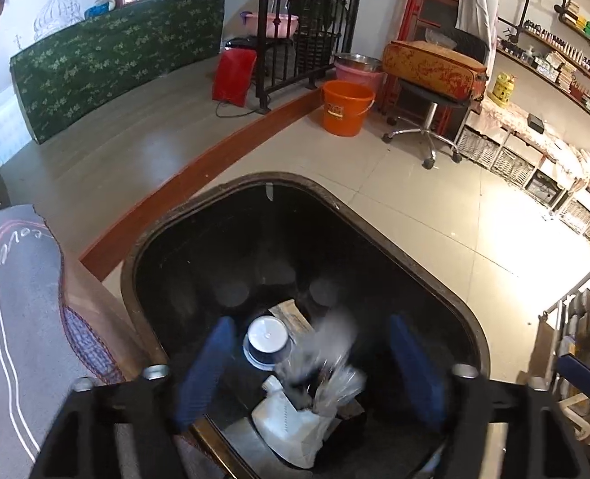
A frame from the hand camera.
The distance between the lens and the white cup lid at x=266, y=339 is 0.40 m.
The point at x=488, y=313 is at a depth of 0.80 m.
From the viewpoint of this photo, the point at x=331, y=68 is 1.59 m away.
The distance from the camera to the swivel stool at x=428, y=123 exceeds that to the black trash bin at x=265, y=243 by 1.01 m.
